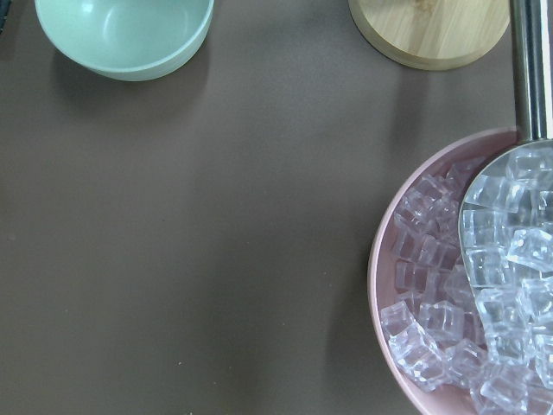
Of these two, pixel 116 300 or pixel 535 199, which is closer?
pixel 535 199

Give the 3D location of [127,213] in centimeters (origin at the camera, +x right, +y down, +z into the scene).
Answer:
(-12.6, 0.7, 33.5)

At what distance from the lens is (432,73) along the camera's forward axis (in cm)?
35.8

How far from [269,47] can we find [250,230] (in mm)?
165

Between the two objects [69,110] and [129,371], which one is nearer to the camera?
[129,371]

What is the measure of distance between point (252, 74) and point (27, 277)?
25.5 cm

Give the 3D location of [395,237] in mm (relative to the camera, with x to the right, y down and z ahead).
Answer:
(91, 24, 310)

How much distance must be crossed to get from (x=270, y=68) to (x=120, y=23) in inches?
5.41

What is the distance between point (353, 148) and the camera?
34.7 centimetres

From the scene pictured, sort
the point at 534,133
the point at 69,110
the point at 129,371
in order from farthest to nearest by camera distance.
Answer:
the point at 69,110 → the point at 129,371 → the point at 534,133

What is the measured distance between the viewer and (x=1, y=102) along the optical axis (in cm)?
34.6

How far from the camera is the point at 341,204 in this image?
340 millimetres

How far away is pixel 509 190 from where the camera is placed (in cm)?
25.1

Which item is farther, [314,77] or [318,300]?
[314,77]

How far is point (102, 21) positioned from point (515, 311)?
1.276 ft

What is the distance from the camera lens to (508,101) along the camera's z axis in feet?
1.168

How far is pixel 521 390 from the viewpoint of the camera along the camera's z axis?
0.807ft

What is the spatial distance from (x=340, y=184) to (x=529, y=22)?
171 millimetres

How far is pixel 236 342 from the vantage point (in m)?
0.323

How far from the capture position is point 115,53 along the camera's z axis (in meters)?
0.345

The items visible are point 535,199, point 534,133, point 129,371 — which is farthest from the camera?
point 129,371

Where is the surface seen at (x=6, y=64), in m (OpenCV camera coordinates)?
(-0.239, -0.125, 0.351)

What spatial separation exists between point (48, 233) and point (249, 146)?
0.182 metres
